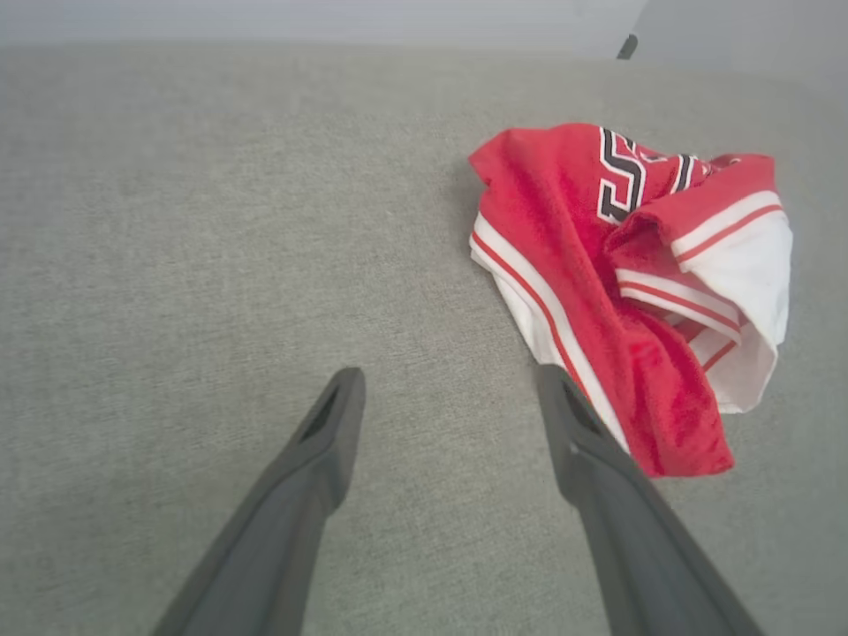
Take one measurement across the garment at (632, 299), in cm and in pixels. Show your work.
Actual size ~ 13.6 cm
Edges: (503, 299), (787, 299)
Apparent size = 787 - 503 = 284 px
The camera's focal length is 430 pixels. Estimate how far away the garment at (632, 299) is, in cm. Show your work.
Distance = focal length * actual size / apparent size = 430 * 13.6 / 284 = 20.6 cm
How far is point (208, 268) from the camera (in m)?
0.215
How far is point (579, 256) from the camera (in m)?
0.211
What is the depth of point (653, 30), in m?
0.692
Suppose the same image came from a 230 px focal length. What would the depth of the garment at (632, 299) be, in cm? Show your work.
Distance = focal length * actual size / apparent size = 230 * 13.6 / 284 = 11.0 cm
